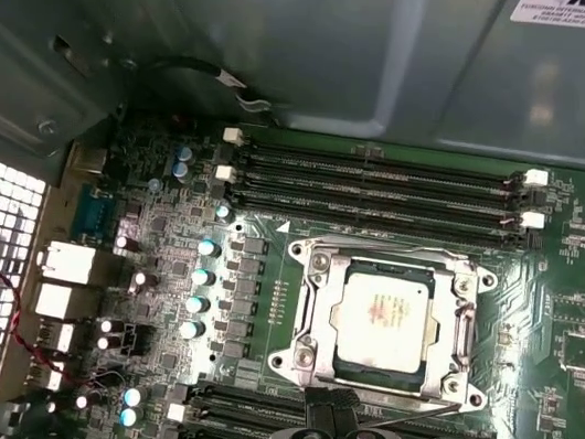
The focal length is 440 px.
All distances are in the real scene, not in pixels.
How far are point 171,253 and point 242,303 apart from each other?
0.048 metres

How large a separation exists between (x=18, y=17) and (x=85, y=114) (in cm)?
5.1

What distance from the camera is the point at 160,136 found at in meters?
0.242

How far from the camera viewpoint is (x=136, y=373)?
218 millimetres

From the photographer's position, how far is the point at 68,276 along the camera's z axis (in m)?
0.200

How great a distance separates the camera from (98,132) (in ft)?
0.749

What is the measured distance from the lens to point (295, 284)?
21.9 centimetres

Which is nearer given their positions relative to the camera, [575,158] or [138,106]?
[575,158]

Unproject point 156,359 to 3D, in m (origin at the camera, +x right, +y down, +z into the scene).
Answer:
(-0.068, 0.070, 0.218)

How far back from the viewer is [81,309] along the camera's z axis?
0.688 feet

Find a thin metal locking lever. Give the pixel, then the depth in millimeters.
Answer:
(419,416), 199 millimeters

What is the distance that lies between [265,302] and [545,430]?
14.2 cm

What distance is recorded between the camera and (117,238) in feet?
0.722

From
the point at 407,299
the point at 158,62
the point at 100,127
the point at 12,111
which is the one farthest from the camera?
the point at 100,127

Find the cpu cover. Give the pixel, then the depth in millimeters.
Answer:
[315,321], 209 millimeters

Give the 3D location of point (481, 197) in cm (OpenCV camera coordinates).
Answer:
(9.4, -1.1, 21.5)

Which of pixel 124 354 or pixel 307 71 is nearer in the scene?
pixel 307 71

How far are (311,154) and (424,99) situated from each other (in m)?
0.067

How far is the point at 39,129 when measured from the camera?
17.1 cm
